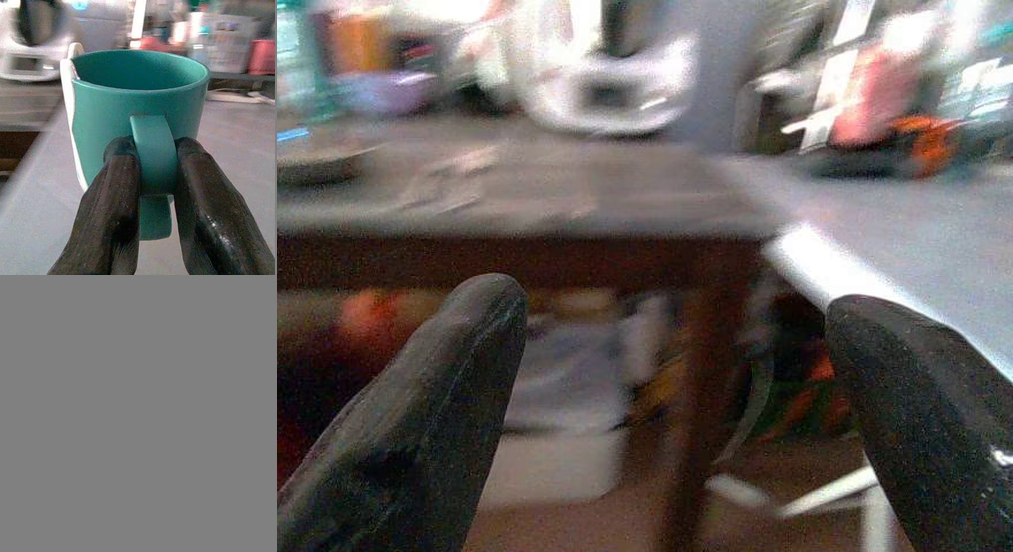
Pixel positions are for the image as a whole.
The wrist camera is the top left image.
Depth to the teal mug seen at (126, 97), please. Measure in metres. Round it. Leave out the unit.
0.09
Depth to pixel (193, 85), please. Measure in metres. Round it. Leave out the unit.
0.10
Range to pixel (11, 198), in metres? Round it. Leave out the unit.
0.26
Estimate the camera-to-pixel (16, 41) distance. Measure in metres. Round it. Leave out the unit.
0.83
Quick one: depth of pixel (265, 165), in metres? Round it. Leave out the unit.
0.37
